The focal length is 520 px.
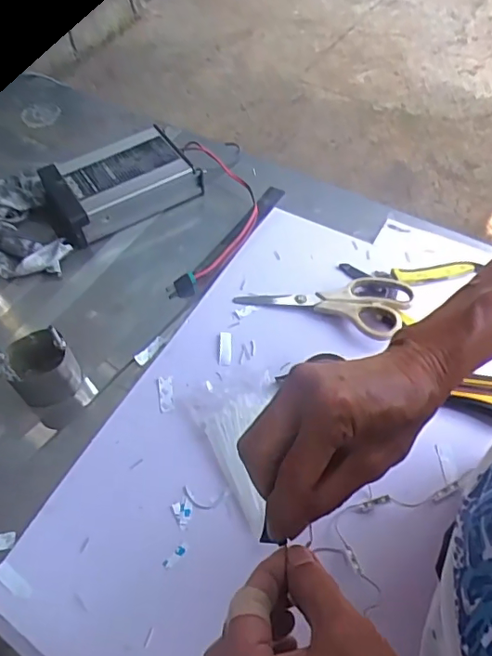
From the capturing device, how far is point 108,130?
2.752 ft

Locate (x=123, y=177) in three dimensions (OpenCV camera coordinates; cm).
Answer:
(-15.8, -19.3, 67.4)

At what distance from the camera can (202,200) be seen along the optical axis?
71.4 cm

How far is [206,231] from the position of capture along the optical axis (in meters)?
0.677

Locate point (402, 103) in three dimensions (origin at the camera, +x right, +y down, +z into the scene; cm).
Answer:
(68.0, -97.5, 228.1)

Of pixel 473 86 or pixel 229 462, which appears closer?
pixel 229 462

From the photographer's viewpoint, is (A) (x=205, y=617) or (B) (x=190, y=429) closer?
(A) (x=205, y=617)

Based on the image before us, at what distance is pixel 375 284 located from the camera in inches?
22.86

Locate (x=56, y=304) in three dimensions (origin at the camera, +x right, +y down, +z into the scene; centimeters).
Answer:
(-23.2, -2.9, 64.0)

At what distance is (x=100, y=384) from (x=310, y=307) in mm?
241

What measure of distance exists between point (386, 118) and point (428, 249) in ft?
6.016

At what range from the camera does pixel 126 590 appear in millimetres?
422

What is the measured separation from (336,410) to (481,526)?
10.5 centimetres

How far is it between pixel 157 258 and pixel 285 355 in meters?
0.219

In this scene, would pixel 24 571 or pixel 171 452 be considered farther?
pixel 171 452

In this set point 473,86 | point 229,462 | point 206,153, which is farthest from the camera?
point 473,86

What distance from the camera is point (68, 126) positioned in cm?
84.1

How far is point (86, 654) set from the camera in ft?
1.297

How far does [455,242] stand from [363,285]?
0.147m

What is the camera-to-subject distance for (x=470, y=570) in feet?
0.945

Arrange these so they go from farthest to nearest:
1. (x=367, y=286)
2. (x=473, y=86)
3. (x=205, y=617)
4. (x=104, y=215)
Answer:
1. (x=473, y=86)
2. (x=104, y=215)
3. (x=367, y=286)
4. (x=205, y=617)

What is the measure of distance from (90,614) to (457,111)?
7.445 feet

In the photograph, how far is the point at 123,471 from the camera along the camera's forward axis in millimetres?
482
